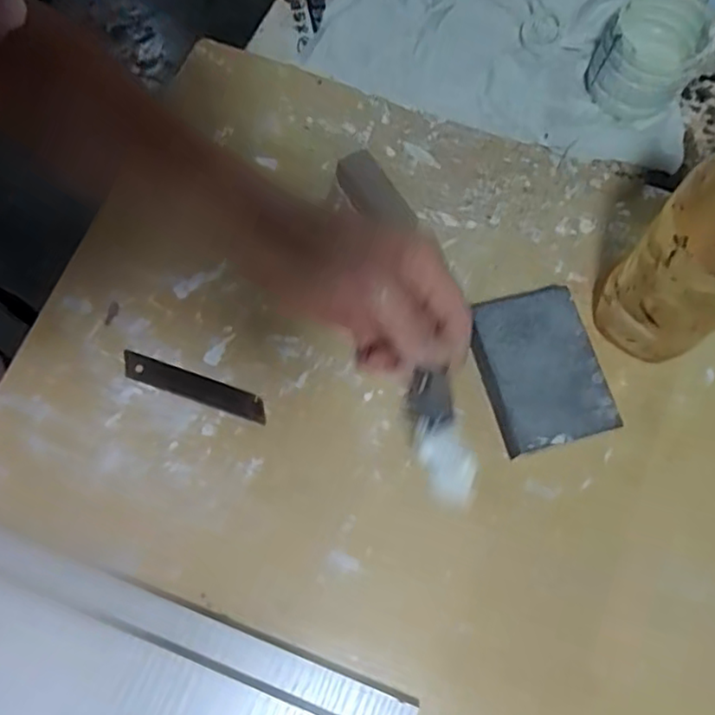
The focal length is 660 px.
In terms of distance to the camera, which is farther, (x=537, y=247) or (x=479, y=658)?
(x=537, y=247)

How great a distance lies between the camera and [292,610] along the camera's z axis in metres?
0.388

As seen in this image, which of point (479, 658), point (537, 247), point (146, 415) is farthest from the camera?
point (537, 247)

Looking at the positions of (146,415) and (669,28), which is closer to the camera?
(146,415)

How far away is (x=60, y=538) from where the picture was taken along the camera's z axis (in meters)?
0.389

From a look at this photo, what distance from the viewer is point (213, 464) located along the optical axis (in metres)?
0.413

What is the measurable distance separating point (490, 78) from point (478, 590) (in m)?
0.384

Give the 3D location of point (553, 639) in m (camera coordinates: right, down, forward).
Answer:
(0.115, 0.166, 0.388)

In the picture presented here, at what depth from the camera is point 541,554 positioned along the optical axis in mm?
404

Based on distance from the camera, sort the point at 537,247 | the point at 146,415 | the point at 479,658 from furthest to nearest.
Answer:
1. the point at 537,247
2. the point at 146,415
3. the point at 479,658

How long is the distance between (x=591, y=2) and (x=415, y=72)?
150 millimetres

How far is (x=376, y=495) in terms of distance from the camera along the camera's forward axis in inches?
16.23

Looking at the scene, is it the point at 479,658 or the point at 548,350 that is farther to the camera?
the point at 548,350

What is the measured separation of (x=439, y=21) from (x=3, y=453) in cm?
46.6

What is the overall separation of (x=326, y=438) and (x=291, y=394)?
3.7cm

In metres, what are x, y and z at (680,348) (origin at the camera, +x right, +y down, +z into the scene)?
(0.200, -0.006, 0.407)

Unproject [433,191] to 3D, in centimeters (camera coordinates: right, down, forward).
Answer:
(5.6, -12.3, 48.9)

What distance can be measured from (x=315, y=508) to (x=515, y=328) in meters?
0.171

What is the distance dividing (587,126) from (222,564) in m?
0.416

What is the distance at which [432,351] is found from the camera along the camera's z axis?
1.139 ft

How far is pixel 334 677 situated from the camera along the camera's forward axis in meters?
0.367

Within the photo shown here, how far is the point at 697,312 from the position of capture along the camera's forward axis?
0.366m

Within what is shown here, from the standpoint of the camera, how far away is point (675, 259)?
347 millimetres
